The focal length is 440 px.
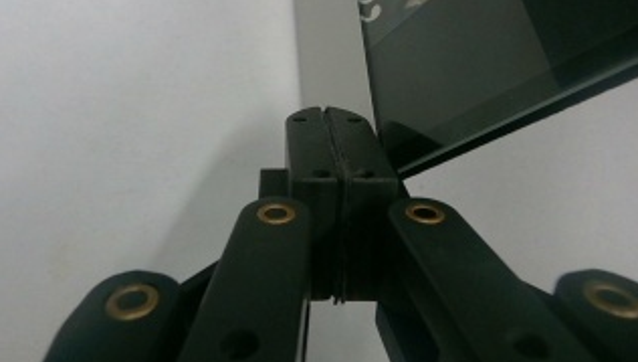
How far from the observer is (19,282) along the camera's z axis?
0.091 meters

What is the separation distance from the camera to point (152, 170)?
4.26 inches

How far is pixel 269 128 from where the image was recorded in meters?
0.123

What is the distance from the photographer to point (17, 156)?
0.099 m

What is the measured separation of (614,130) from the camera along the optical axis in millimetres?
171

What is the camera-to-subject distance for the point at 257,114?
0.123m

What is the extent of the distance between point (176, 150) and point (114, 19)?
0.043 m

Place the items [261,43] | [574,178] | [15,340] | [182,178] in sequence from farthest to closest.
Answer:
[574,178] → [261,43] → [182,178] → [15,340]

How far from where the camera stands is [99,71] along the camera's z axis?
11.2cm

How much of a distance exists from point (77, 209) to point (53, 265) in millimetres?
14

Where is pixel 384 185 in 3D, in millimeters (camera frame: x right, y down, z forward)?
(10, 1, 72)

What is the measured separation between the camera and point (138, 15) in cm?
12.1

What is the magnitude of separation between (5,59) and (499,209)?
14.5 centimetres

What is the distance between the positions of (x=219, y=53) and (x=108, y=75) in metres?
0.031

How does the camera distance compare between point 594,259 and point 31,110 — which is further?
point 594,259

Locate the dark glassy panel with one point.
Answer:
(491, 23)

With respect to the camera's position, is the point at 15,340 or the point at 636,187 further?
the point at 636,187

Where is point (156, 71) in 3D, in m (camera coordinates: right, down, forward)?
(-0.045, -0.030, 0.117)
